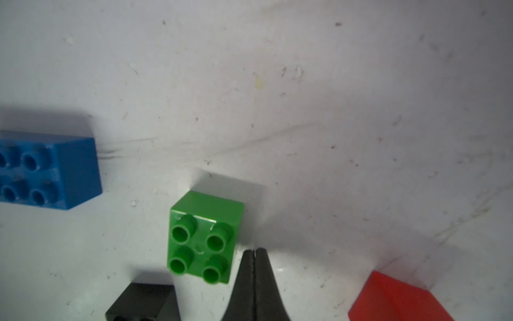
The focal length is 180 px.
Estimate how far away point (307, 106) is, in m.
0.083
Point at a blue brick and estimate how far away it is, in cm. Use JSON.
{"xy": [49, 165], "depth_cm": 8.4}
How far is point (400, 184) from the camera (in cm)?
8.6
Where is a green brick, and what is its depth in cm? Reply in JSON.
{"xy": [205, 217], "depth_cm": 8.2}
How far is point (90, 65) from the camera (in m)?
0.090
